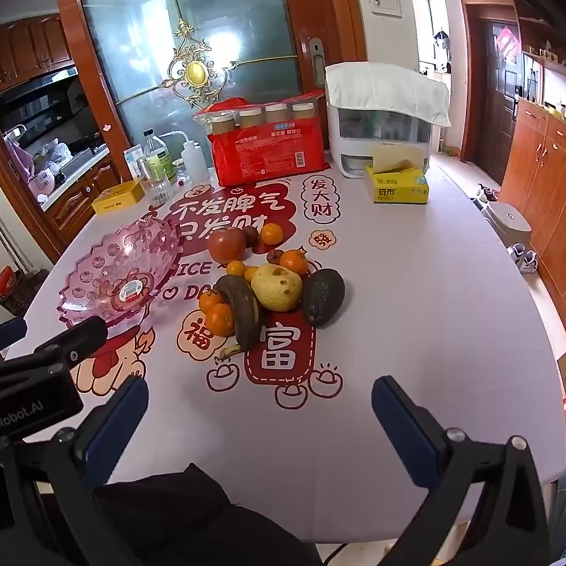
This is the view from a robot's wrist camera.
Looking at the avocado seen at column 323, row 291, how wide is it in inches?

2.2 inches

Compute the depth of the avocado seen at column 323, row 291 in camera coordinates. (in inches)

13.2 inches

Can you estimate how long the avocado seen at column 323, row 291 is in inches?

3.1 inches

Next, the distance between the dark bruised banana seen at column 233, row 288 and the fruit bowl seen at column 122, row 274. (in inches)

11.4 inches

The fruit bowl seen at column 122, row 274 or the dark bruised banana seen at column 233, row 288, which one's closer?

the dark bruised banana

